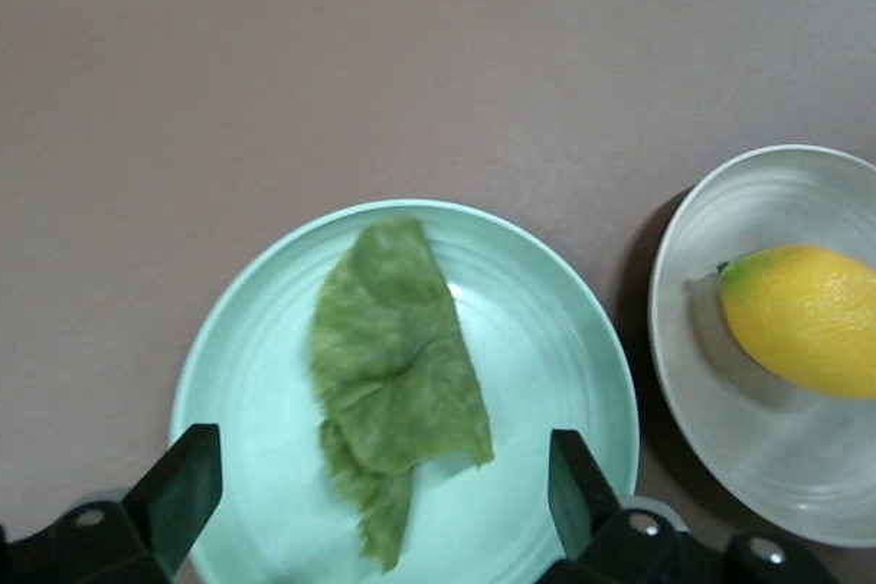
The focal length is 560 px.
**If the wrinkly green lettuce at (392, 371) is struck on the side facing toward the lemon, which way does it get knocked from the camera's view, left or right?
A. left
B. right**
A

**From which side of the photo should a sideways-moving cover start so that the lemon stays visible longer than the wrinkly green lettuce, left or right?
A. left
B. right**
A

